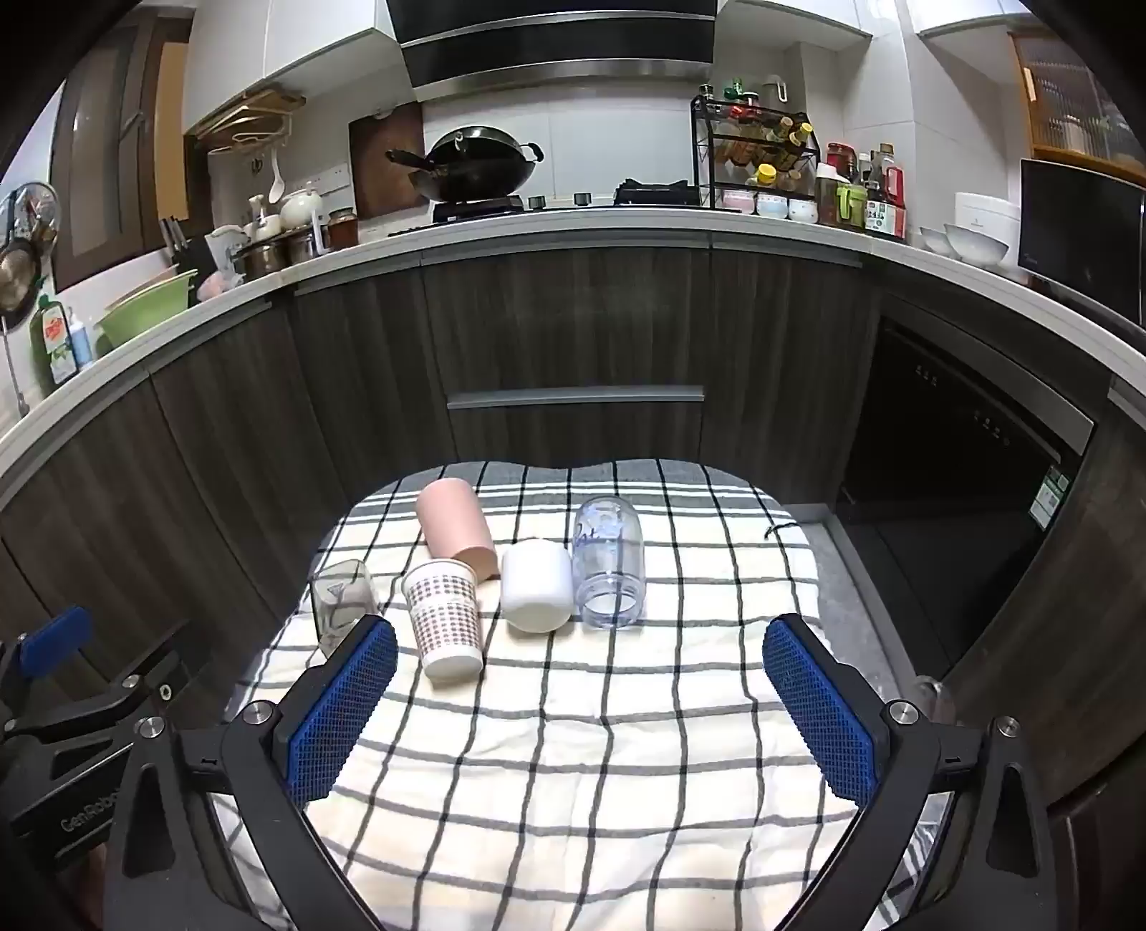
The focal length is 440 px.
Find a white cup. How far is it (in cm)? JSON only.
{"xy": [535, 567], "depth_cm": 38.5}
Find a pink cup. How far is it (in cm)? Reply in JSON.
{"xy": [451, 518], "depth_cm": 44.5}
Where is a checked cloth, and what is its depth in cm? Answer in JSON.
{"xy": [627, 780], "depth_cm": 27.5}
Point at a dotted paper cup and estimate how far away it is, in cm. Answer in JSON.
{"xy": [439, 593], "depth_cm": 36.0}
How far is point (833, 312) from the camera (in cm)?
80.2
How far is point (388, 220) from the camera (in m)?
1.18
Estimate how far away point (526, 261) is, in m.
0.80
